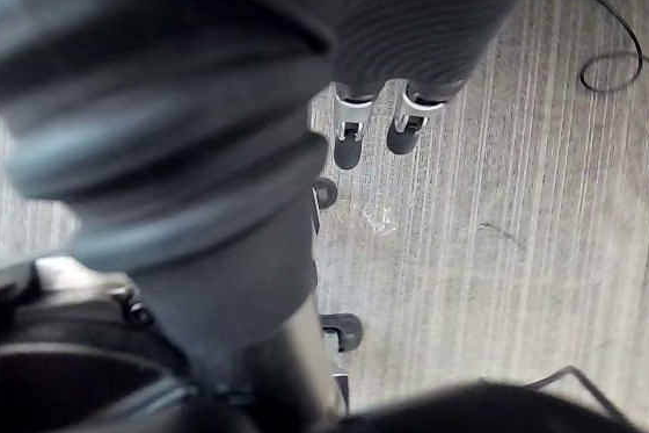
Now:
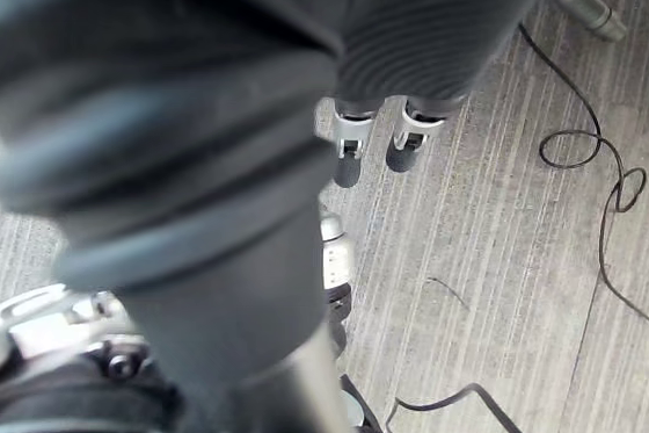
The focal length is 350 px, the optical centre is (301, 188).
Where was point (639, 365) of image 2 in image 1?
out of view
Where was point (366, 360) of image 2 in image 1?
[428, 314]
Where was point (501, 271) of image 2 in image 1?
[554, 205]
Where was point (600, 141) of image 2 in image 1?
[642, 59]
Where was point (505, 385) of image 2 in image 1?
[573, 321]
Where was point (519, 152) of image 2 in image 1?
[557, 79]
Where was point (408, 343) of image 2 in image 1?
[468, 291]
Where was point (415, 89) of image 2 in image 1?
on the gripper
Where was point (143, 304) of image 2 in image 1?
on the gripper
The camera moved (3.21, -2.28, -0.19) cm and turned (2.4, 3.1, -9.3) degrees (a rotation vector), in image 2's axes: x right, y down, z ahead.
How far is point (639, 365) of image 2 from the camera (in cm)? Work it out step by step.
Match in image 1: out of view, so can't triangulate
Estimated depth ≈ 63.6 cm
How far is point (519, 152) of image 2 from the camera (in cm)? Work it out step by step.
Match in image 1: (557, 79)
Lens distortion: small
With the camera's turn undone = (557, 79) rotated by (-2.4, -3.1, 9.3) degrees = (539, 138)
Shift in x = 539 - 519 = 20 px
Pixels from centre = 539 - 301 = 238 px
Depth = (focal length * move right - pixels from centre * move ahead) / shift = (350 * 3.21 - 238 * (-0.19)) / 20 = (1123.5 - (-45.22)) / 20 = 1168.72 / 20 = 58.4 cm
